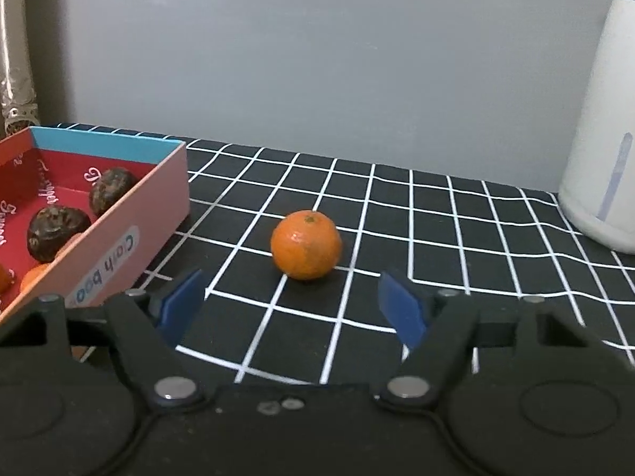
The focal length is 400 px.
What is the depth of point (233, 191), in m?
0.330
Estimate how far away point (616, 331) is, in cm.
17.8
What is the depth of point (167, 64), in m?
0.457
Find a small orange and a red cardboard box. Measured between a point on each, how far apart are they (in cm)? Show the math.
Small orange: pixel (305, 251), depth ≈ 21.8 cm
Red cardboard box: pixel (154, 193), depth ≈ 23.1 cm
Offset in the image plane ≈ 9.7 cm
Depth offset = 23.1 - 21.8 = 1.3 cm
Distance = sqrt(offset in the image plane^2 + depth offset^2) = sqrt(9.7^2 + 1.3^2) = 9.8 cm
